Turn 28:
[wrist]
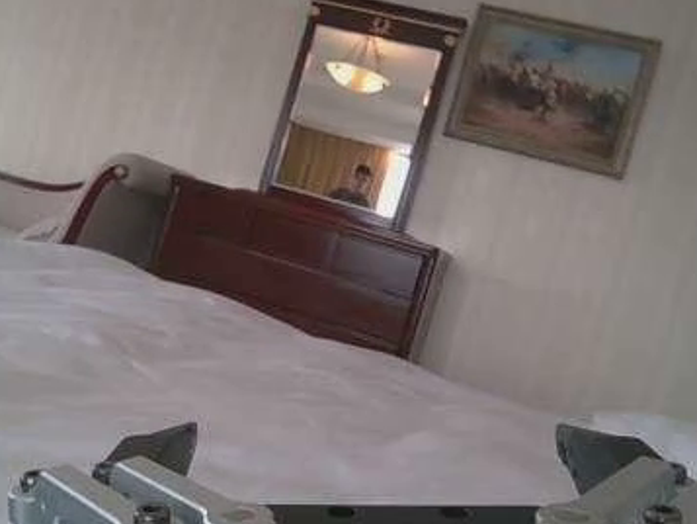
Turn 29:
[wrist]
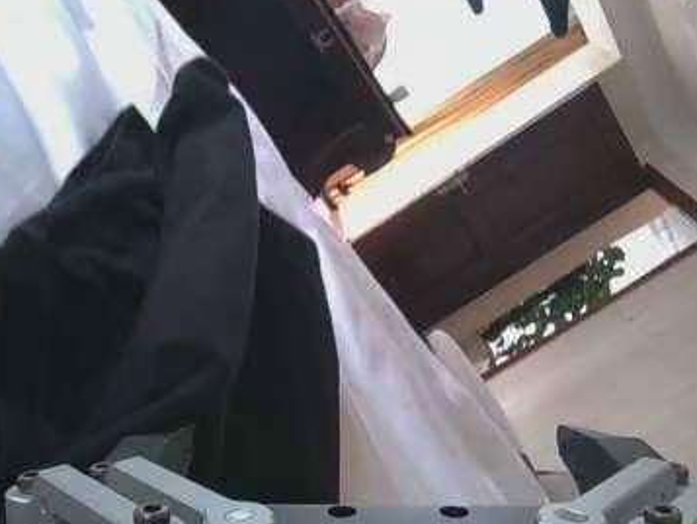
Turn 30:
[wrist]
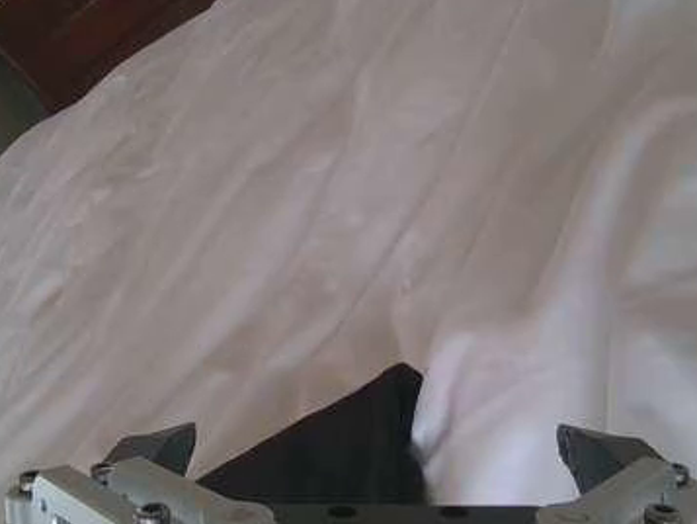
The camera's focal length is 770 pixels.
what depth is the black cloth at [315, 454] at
Roughly 0.37 metres.
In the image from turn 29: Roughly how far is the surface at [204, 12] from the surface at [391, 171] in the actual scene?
Roughly 2.43 metres.
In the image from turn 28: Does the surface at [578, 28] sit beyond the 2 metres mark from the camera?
Yes.
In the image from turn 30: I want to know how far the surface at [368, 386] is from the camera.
Roughly 0.39 metres.
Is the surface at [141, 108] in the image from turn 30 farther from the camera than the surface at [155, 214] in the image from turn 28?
No.
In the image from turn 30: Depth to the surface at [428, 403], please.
Roughly 0.35 metres.
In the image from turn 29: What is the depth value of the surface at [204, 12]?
Roughly 3.07 metres.
